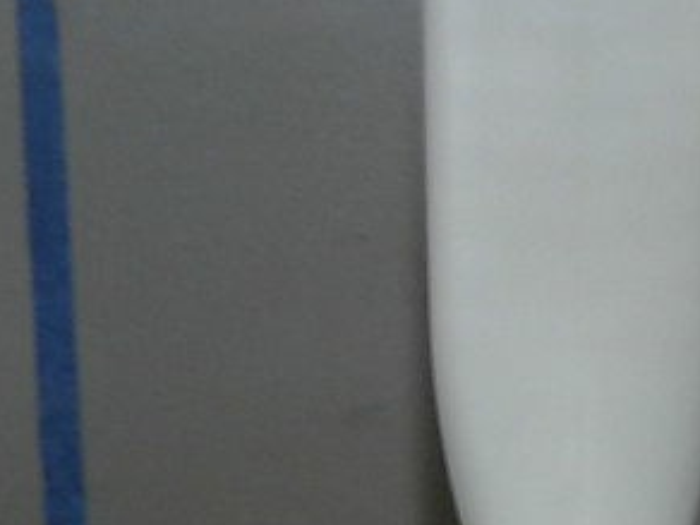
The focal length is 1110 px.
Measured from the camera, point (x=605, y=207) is 0.127 metres away.
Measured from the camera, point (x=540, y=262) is 0.128 metres away.
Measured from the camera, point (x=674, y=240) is 0.128 metres away.
